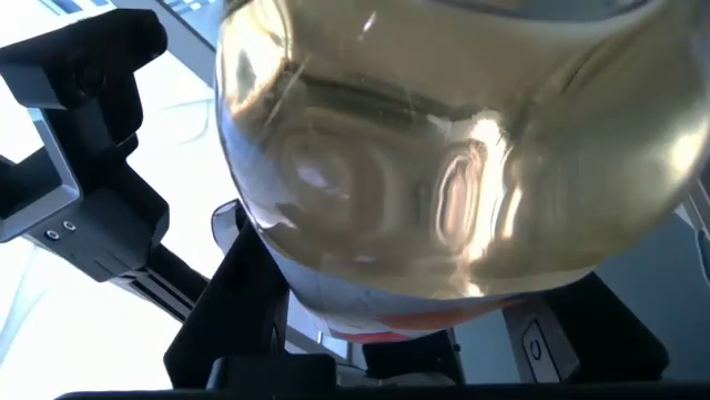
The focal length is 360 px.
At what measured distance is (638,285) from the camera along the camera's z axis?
44.13 inches

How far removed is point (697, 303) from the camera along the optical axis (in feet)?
3.241

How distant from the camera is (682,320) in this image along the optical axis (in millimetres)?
987
